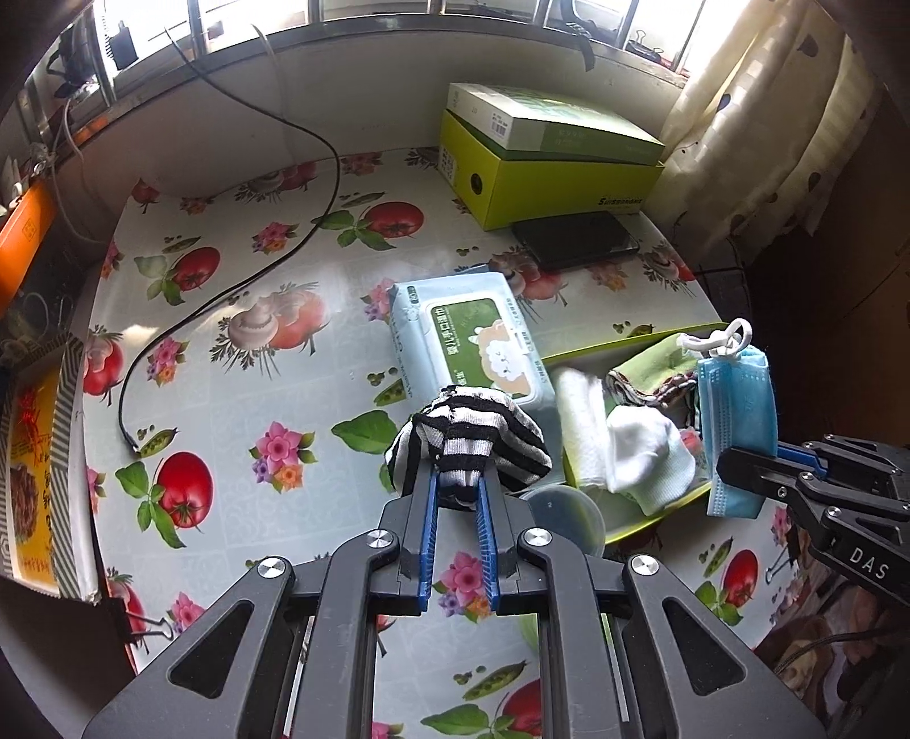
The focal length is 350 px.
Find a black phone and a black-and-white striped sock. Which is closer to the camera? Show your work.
Black phone: at (579, 240), depth ≈ 37.2 cm
Black-and-white striped sock: at (469, 427), depth ≈ 11.4 cm
Depths: 11.4 < 37.2
Answer: black-and-white striped sock
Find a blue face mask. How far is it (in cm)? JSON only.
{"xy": [734, 386], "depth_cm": 11.2}
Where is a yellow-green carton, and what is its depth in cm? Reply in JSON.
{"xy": [504, 191], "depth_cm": 32.4}
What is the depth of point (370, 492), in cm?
24.8
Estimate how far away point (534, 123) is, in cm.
25.3
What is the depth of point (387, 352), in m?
0.29
